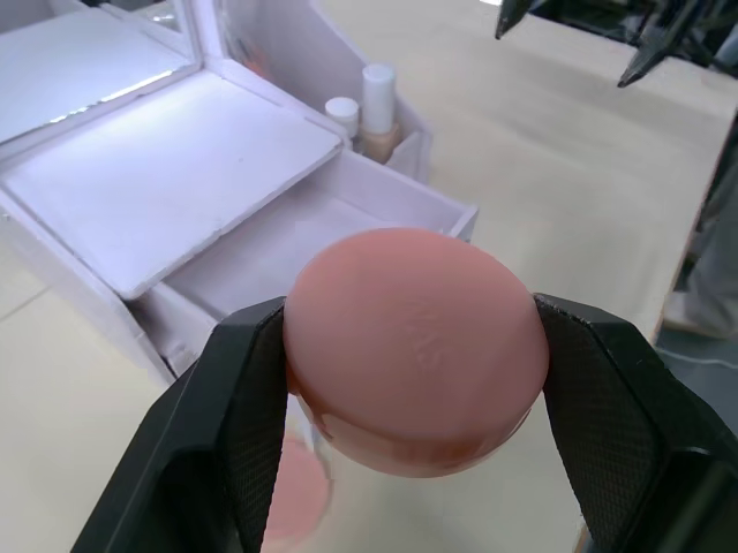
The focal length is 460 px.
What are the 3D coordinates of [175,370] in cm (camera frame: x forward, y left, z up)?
(24.2, 10.4, -5.3)

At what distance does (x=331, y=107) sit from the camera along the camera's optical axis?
0.320m

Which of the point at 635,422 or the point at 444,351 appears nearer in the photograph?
the point at 635,422

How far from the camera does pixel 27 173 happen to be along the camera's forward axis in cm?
25.5

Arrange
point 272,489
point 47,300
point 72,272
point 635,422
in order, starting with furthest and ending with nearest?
point 47,300 → point 72,272 → point 272,489 → point 635,422

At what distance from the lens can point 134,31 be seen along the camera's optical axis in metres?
0.329

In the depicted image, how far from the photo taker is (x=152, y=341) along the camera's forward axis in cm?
22.4

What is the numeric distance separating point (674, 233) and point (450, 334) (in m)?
0.440

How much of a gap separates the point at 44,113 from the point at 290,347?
29.5 centimetres

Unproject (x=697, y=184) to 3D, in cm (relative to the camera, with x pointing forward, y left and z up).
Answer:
(47.6, -35.3, 9.2)

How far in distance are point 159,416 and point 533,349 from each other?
67 millimetres

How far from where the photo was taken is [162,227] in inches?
9.13

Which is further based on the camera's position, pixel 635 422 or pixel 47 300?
pixel 47 300

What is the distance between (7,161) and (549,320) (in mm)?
304

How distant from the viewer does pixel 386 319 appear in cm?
8.7

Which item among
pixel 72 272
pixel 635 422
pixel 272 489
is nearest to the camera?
pixel 635 422

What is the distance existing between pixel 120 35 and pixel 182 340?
245mm

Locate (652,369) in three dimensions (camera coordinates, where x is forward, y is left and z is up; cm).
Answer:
(6.5, -4.2, -1.4)

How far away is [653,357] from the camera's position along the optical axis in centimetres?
6.7

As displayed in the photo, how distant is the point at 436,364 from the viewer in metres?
0.082

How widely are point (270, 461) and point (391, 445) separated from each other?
2.2 centimetres

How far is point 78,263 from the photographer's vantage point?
21.5 centimetres

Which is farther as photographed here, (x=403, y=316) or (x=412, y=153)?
(x=412, y=153)
